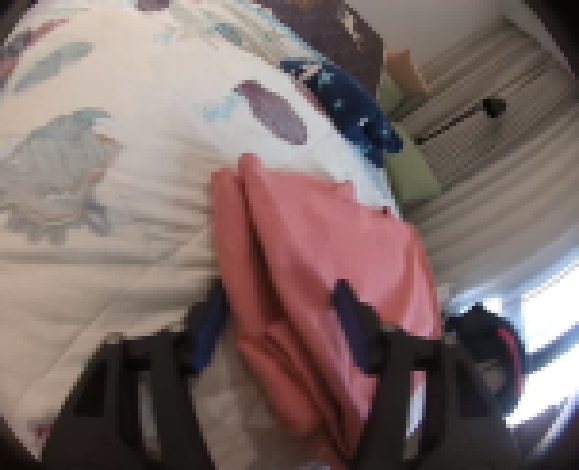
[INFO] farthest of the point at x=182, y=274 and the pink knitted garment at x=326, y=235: pink knitted garment at x=326, y=235
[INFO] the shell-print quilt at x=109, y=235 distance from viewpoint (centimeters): 8.3
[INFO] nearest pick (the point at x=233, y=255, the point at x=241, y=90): point at x=233, y=255
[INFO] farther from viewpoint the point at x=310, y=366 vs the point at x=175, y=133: point at x=175, y=133
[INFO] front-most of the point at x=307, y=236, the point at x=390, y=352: point at x=390, y=352
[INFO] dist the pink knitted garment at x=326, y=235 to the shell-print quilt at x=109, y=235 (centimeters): 14.4
